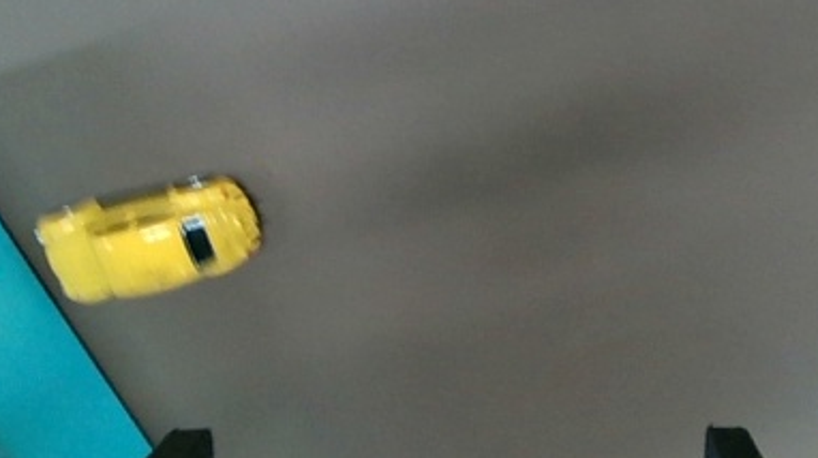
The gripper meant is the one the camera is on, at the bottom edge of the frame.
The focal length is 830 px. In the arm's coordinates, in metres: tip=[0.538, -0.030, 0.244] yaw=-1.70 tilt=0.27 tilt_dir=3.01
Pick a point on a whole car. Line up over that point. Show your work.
Whole car: pixel (150, 238)
Going straight down, the gripper lands at: (491, 72)
Error right in the image ≈ -0.162 m
Error up in the image ≈ -0.070 m
Image right, in the arm's axes = (cos(yaw), sin(yaw)) = (cos(-1.70), sin(-1.70)) = (-0.129, -0.992)
Image up, in the arm's axes = (-sin(yaw), cos(yaw)) = (0.992, -0.129)
Move = error right × image right + error up × image up = -0.162 × (-0.129, -0.992) + (-0.070) × (0.992, -0.129) = (-0.049, 0.170) m
Target = tip + move = (0.538, -0.030) + (-0.049, 0.170) = (0.489, 0.140) m
Length of the move = √((-0.049)² + 0.170²) = 0.177 m
Lined up already (within 0.02 m)? 0.177 ≥ 0.02, so no
